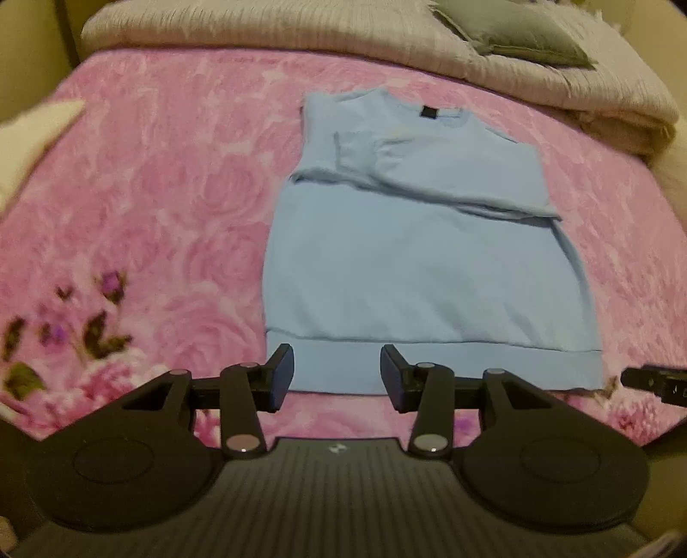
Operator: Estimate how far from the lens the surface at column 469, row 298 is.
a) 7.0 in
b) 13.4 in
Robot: b) 13.4 in
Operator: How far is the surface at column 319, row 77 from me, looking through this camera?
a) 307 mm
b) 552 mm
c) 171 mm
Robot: b) 552 mm
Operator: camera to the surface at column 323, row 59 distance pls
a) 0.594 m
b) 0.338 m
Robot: a) 0.594 m
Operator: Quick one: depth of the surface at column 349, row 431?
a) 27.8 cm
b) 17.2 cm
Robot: a) 27.8 cm
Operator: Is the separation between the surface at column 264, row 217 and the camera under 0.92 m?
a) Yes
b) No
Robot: a) Yes
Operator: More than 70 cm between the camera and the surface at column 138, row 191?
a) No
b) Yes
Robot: a) No
